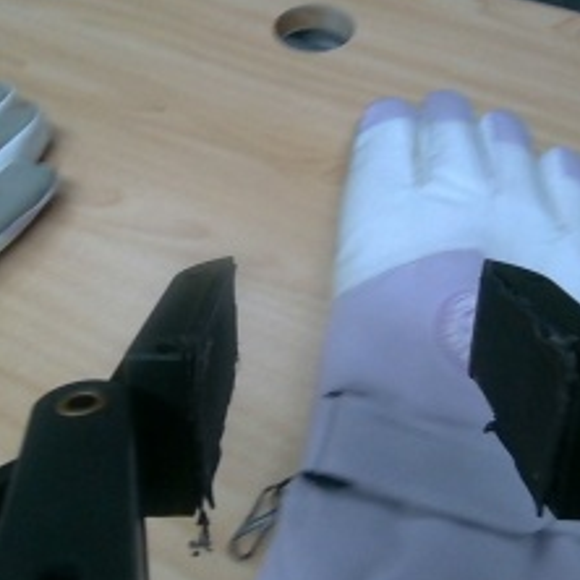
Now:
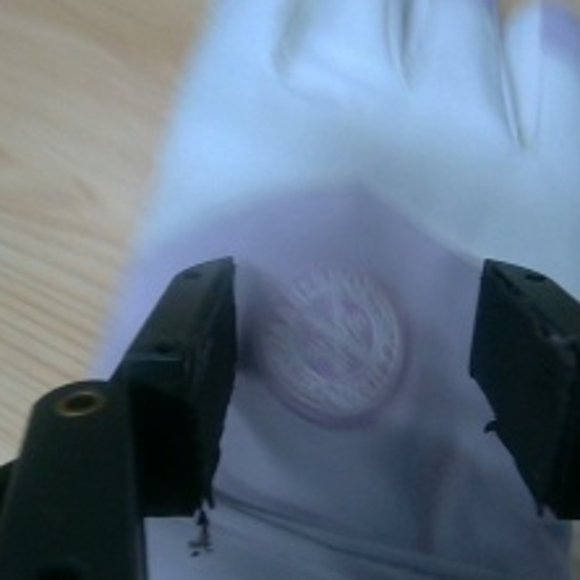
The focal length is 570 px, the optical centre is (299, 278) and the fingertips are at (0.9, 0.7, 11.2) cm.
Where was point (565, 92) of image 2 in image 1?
[579, 198]
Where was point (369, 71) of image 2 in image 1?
[473, 187]
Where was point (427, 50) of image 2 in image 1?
[499, 173]
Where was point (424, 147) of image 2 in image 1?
[507, 228]
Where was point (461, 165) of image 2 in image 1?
[528, 239]
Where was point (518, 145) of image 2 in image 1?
[560, 229]
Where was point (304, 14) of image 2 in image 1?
[426, 150]
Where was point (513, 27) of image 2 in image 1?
[543, 159]
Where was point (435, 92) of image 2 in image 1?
[508, 197]
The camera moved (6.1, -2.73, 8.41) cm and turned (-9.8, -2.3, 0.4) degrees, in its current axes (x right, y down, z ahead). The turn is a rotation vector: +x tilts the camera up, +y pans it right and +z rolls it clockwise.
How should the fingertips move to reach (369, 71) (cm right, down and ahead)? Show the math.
In image 1: (473, 187)
Lens distortion: small
With the camera's turn undone = (473, 187) rotated by (9.8, 2.3, -0.4) degrees = (506, 80)
Parallax in x = 506 − 369 = 137 px
Pixels from centre = 506 − 299 = 207 px
Depth = (focal length × move right − pixels from centre × move ahead) / parallax = (570 × 6.1 − 207 × 8.41) / 137 = (3477 − 1740.87) / 137 = 1736.13 / 137 = 12.7 cm
Right of the camera = (x − centre x) × depth / focal length = (369 − 299) × 12.7 / 570 = 1.6 cm
Down from the camera = (y − centre y) × depth / focal length = (71 − 278) × 12.7 / 570 = -4.6 cm
From the fingertips = (right, down, depth) − fingertips = (1.6, -4.6, 12.7) − (0.9, 0.7, 11.2) = (0.7, -5.3, 1.5) cm
Would closing now pinch that exact spot? no
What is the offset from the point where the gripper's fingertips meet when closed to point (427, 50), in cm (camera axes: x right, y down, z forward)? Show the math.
In image 1: (499, 173)
Lens distortion: small
With the camera's turn undone = (499, 173) rotated by (9.8, 2.3, -0.4) degrees = (535, 64)
Parallax in x = 535 − 427 = 108 px
Pixels from centre = 535 − 299 = 236 px
Depth = (focal length × move right − pixels from centre × move ahead) / parallax = (570 × 6.1 − 236 × 8.41) / 108 = (3477 − 1984.76) / 108 = 1492.24 / 108 = 13.8 cm
Right of the camera = (x − centre x) × depth / focal length = (427 − 299) × 13.8 / 570 = 3.1 cm
Down from the camera = (y − centre y) × depth / focal length = (50 − 278) × 13.8 / 570 = -5.5 cm
From the fingertips = (right, down, depth) − fingertips = (3.1, -5.5, 13.8) − (0.9, 0.7, 11.2) = (2.2, -6.2, 2.6) cm
Would closing now pinch that exact spot? no
